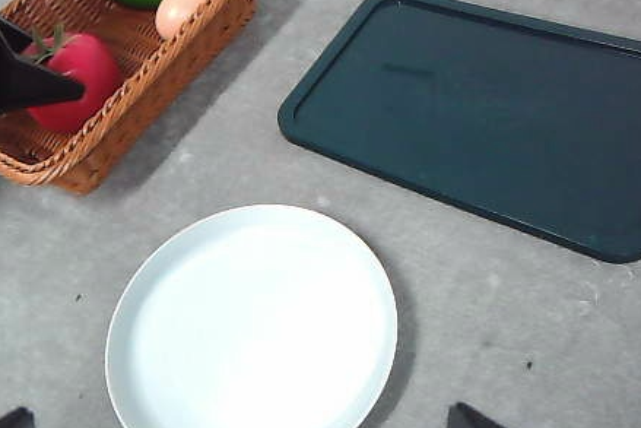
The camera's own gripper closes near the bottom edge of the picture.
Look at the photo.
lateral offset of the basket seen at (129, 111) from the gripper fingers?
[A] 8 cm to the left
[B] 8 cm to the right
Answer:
A
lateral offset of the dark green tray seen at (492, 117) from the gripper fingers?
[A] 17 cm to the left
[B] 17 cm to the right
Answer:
B
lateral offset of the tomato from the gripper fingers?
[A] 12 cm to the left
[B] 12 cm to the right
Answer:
A
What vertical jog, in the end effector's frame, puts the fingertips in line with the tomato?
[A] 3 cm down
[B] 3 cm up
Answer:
B
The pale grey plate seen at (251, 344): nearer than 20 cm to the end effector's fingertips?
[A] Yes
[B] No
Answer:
B
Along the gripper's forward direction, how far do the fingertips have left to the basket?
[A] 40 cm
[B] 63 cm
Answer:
A
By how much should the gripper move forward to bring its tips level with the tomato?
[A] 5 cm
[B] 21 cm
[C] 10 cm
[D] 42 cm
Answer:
D
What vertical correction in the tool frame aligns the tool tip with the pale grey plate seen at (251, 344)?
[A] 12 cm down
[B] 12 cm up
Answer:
A
